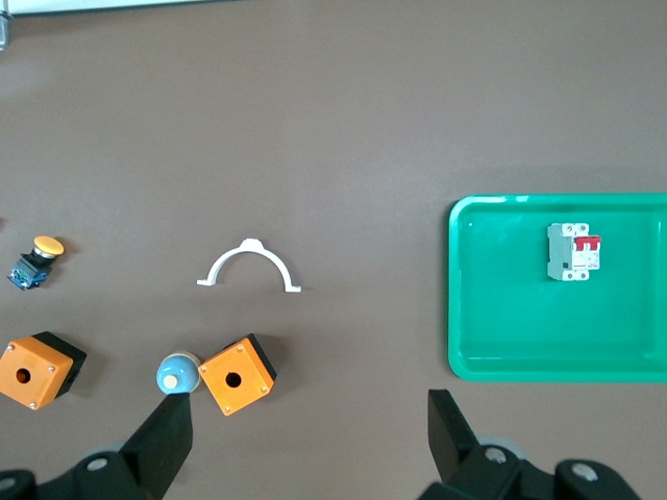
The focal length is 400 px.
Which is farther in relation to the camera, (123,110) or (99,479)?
(123,110)

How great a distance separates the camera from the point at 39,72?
23.76 inches

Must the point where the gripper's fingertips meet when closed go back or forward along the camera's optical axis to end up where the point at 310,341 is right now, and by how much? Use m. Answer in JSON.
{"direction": "forward", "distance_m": 0.440}

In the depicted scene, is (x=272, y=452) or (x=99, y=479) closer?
(x=99, y=479)

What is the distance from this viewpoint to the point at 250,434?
0.615 m

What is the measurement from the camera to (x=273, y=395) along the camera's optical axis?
610 mm

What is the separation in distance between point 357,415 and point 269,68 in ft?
1.748

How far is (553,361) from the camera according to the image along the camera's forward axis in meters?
0.585

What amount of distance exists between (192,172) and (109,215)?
14.3 centimetres

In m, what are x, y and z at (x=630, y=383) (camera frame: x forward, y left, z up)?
(0.587, -0.432, -0.194)

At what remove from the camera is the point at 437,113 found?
58.2 centimetres

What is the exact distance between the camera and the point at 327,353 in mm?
604

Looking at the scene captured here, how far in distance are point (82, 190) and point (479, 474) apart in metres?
0.677

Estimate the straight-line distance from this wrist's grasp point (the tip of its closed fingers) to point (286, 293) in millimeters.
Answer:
443

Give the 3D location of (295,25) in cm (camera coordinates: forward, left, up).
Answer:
(58.5, 5.9, 33.1)

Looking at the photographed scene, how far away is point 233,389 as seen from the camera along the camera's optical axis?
0.545m

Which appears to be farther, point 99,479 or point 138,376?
point 138,376

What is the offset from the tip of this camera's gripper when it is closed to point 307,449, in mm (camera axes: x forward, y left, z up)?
(448, 32, -242)

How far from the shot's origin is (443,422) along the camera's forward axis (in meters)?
0.125

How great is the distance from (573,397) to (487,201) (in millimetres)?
321

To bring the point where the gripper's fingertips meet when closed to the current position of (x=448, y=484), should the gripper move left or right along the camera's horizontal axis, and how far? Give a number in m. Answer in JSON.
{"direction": "right", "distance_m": 0.037}

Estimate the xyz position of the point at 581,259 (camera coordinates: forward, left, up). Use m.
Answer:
(0.515, -0.315, -0.011)

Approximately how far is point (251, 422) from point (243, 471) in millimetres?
80

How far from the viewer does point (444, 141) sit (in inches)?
22.96

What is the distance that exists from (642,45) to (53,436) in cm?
105.4
